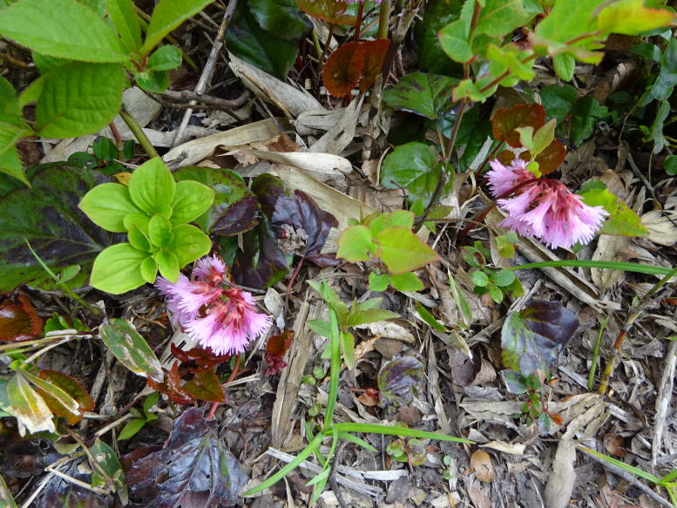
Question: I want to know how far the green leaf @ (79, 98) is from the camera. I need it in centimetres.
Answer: Depth: 28.0 cm.

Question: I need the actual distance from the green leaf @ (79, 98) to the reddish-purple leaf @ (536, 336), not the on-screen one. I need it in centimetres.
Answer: Around 26.9 cm.

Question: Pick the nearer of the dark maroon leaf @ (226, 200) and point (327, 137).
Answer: The dark maroon leaf @ (226, 200), I think.

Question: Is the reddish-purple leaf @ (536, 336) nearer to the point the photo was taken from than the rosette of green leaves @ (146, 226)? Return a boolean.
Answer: False

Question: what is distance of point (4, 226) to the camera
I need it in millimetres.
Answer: Around 305 mm.

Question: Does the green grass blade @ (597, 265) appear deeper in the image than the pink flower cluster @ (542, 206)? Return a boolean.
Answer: True

